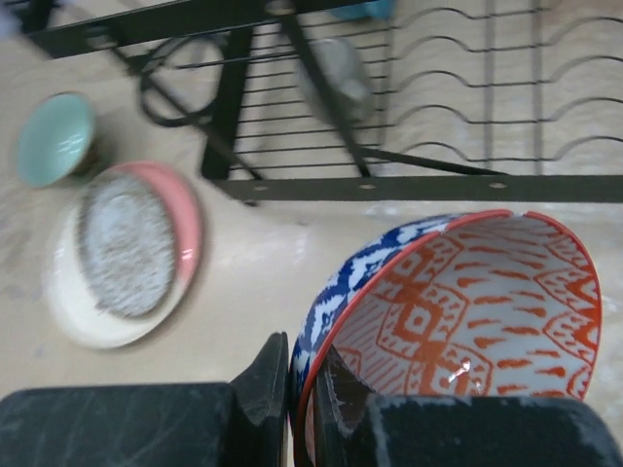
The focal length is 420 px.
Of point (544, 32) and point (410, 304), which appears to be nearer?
point (410, 304)

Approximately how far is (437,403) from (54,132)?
58.6cm

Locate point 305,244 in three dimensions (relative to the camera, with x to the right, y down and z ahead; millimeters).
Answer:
(-6, 11, 401)

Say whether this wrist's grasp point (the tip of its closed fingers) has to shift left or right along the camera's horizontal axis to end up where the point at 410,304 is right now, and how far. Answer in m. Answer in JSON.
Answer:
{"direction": "right", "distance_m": 0.042}

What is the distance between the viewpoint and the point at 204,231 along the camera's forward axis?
0.443m

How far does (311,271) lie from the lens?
1.286ft

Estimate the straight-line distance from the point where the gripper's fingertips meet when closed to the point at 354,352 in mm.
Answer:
27

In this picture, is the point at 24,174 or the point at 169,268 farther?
the point at 24,174

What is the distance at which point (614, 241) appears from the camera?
0.317 m

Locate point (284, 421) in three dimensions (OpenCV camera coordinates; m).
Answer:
(-0.006, 0.040, 0.088)

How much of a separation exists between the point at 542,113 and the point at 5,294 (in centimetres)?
62.1

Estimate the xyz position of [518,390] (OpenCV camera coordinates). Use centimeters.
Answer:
(8.1, 6.2, 16.4)

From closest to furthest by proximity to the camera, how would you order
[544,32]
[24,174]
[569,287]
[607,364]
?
[569,287]
[607,364]
[544,32]
[24,174]

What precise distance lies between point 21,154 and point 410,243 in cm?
53.9

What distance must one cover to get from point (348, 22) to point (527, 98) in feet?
0.649

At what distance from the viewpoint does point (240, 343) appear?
0.396 metres

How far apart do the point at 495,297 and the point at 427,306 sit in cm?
2.6

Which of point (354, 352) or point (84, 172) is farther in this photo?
point (84, 172)

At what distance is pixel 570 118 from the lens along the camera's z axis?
33.2 cm

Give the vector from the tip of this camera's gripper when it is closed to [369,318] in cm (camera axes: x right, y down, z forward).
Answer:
(2.5, -0.5, 1.6)

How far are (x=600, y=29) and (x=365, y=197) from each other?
0.758 ft

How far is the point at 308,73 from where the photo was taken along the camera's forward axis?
204 millimetres

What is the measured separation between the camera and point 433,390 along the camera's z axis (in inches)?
6.92

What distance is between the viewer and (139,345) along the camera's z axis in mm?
433

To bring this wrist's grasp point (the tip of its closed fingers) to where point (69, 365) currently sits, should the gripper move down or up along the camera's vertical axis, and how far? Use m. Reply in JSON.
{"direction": "down", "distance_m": 0.107}

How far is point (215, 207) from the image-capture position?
0.447 m

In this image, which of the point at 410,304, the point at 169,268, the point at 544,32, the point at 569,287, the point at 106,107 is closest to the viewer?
the point at 569,287
